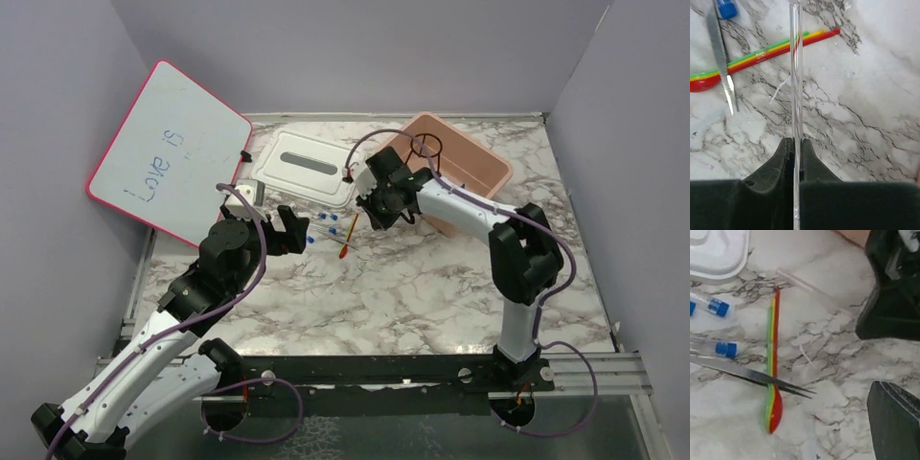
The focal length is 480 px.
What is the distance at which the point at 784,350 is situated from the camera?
17.48 inches

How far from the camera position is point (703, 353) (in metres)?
0.413

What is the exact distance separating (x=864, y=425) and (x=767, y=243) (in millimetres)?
202

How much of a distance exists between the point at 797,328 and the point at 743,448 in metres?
0.127

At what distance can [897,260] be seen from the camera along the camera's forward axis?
29.5cm

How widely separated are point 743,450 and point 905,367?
7.35 inches

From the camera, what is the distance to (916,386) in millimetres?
483

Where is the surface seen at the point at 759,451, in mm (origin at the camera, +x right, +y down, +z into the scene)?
(-38, 88, 397)

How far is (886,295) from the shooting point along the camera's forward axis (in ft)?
1.149

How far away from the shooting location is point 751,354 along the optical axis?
1.409 feet

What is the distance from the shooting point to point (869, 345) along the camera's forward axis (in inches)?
18.96

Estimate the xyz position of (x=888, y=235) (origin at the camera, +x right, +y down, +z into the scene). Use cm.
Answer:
(5.2, -7.0, 30.7)

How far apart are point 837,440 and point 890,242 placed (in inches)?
7.57

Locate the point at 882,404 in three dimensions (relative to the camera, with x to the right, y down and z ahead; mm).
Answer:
(21, 16, 137)

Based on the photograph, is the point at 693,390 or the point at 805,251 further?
the point at 805,251

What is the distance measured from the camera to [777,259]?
484mm

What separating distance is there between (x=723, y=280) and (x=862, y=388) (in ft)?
0.539

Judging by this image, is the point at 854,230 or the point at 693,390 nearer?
the point at 693,390

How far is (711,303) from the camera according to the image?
1.405 ft

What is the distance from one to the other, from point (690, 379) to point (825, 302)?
16.0 centimetres
